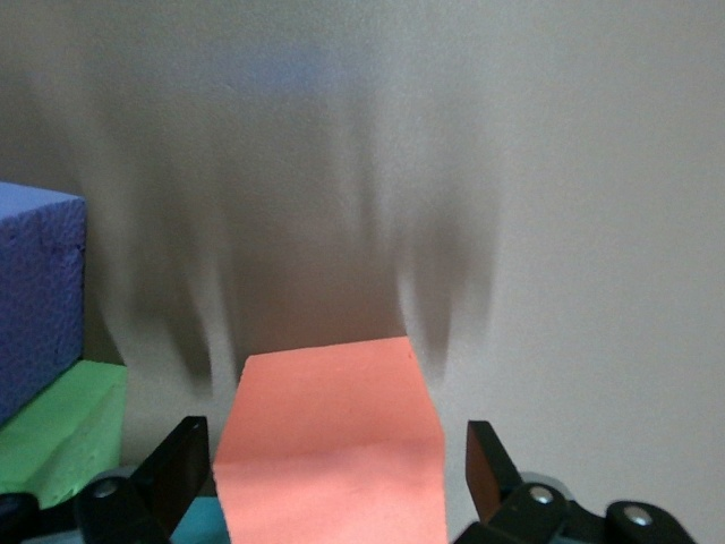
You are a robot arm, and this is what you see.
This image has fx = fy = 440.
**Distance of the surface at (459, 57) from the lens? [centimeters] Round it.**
14 centimeters

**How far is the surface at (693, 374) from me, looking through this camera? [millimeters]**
188 millimeters

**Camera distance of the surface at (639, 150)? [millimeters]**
155 millimeters

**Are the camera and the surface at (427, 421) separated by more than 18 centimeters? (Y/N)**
N

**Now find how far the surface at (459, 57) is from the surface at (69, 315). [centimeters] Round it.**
15 centimeters

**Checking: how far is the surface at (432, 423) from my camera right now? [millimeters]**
119 millimeters

